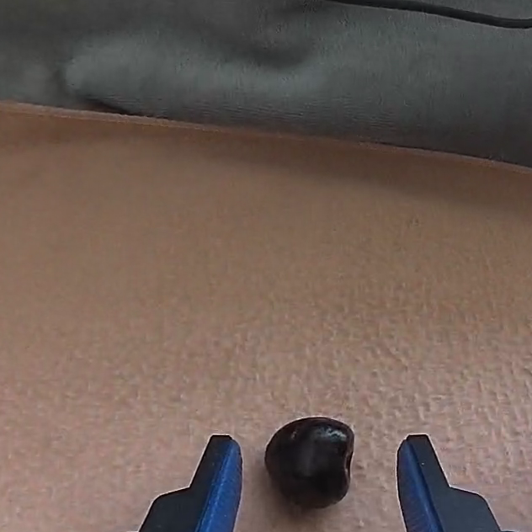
**What would you say the width of the dark cherry seen at [309, 457] is, in mm?**
23mm

